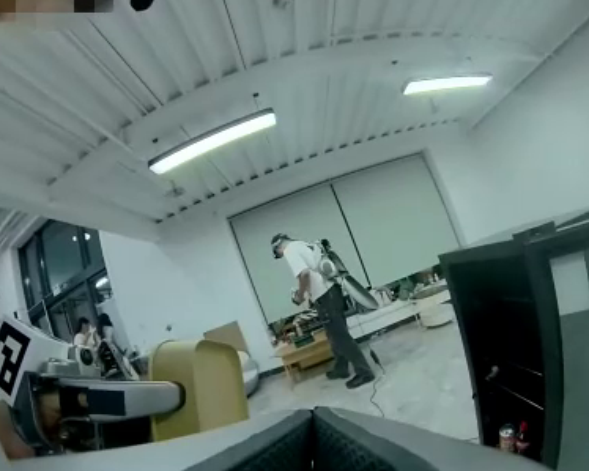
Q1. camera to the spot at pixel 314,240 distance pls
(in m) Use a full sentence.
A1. The estimated depth of the spot at pixel 314,240 from the camera is 3.82 m.

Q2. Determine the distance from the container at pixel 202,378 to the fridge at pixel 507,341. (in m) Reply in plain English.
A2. Straight-line distance, the container at pixel 202,378 to the fridge at pixel 507,341: 0.83 m.

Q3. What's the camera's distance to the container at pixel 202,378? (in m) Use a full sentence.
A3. The container at pixel 202,378 is at a depth of 0.18 m.

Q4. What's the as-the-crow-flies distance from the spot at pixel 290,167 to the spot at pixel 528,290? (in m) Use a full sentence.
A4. Measured point to point, the spot at pixel 290,167 and the spot at pixel 528,290 are 3.73 m apart.

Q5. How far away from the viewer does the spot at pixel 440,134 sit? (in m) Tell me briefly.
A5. The spot at pixel 440,134 sits 3.80 m from the camera.

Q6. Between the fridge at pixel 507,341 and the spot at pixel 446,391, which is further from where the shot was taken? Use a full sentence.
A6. Looking at the spot at pixel 446,391 and the fridge at pixel 507,341, the one further back is the spot at pixel 446,391.

